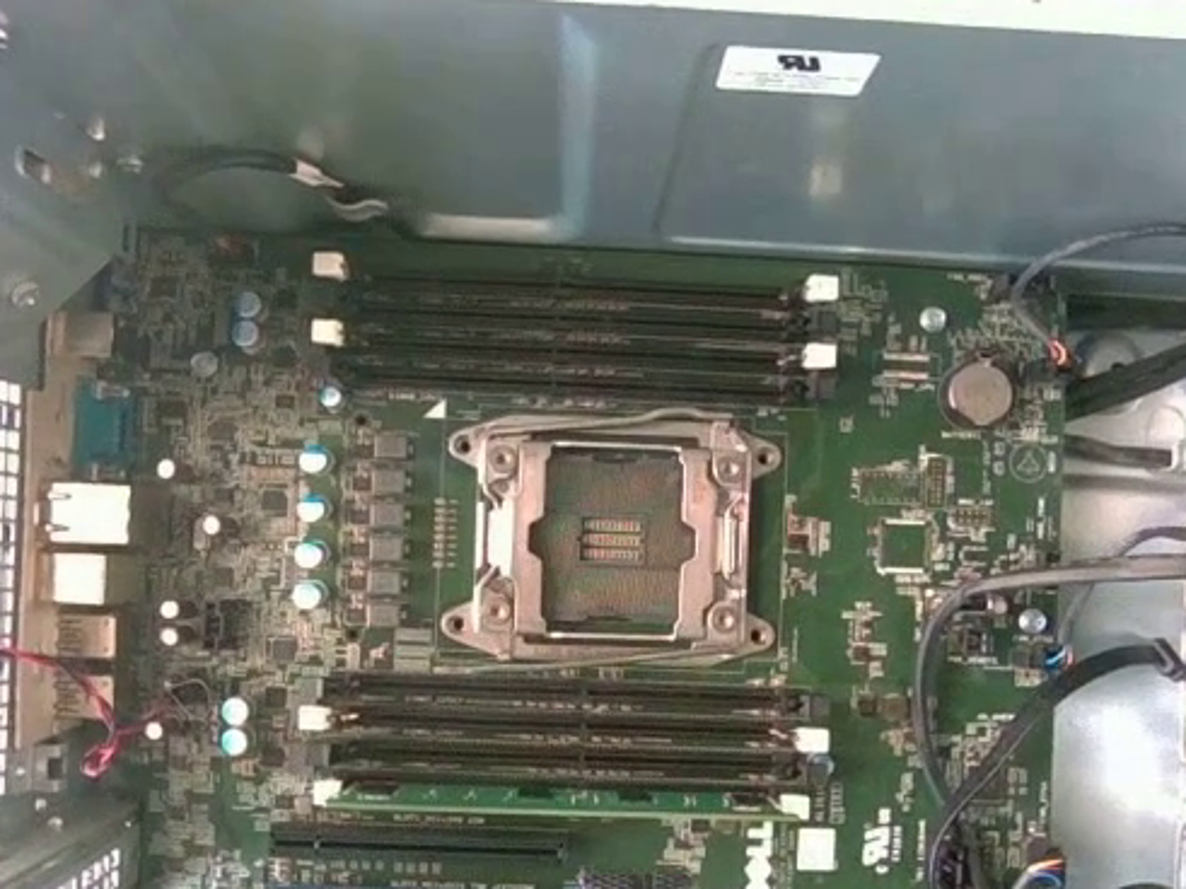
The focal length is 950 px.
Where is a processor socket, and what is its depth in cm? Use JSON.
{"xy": [612, 523], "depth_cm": 29.7}
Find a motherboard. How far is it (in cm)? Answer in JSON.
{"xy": [549, 559], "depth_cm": 29.6}
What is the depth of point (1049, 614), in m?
0.30
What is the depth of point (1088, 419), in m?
0.32
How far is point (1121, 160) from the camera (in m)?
0.23
